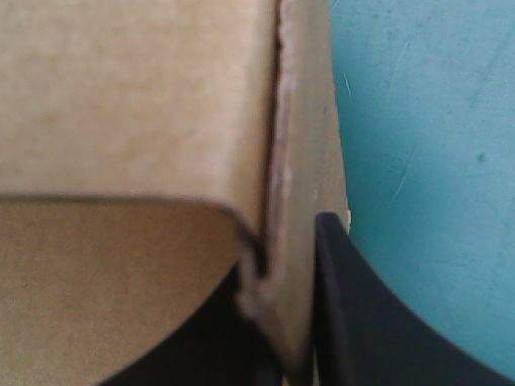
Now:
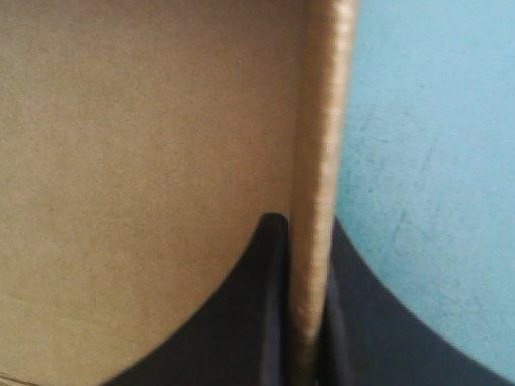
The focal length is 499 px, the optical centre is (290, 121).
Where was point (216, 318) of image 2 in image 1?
on the gripper
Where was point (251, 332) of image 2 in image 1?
on the gripper
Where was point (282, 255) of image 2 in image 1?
on the gripper
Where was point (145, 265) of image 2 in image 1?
out of view
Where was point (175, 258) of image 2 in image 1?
out of view
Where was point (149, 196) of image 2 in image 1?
out of view
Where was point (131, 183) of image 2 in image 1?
out of view
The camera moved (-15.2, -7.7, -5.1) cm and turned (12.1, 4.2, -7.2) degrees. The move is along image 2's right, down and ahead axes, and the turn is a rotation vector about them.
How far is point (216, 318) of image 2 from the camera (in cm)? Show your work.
In image 1: it moves with the camera, so can't triangulate
Depth by eye: about 7.7 cm
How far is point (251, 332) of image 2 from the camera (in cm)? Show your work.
In image 1: it moves with the camera, so can't triangulate
Depth by eye: about 7.2 cm
